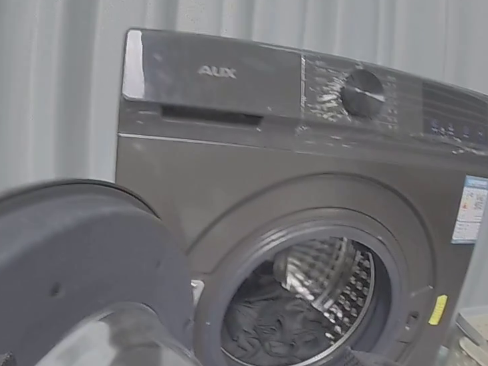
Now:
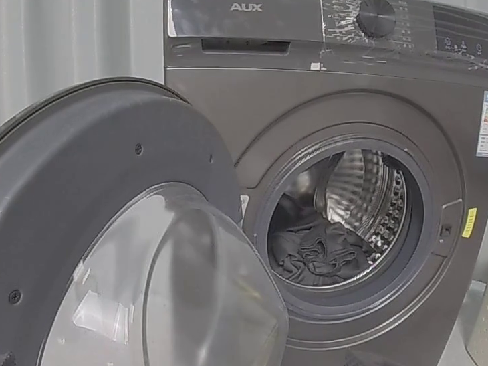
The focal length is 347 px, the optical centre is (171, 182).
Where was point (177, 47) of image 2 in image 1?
[135, 113]
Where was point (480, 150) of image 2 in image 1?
[456, 237]
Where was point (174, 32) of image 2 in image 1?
[132, 94]
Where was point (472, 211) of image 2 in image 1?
[442, 298]
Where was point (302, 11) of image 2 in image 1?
[280, 81]
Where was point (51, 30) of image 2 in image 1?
[8, 59]
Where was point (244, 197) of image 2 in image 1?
[197, 282]
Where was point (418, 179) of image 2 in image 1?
[389, 267]
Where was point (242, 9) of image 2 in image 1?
[213, 72]
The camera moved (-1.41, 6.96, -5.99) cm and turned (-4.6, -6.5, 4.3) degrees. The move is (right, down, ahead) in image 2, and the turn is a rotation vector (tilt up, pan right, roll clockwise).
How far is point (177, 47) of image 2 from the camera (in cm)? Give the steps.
Match in image 1: (135, 113)
Lens distortion: too large to triangulate
Estimated depth: about 44.9 cm
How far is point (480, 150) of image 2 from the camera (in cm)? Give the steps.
Match in image 1: (456, 237)
Lens distortion: too large to triangulate
Estimated depth: about 46.3 cm
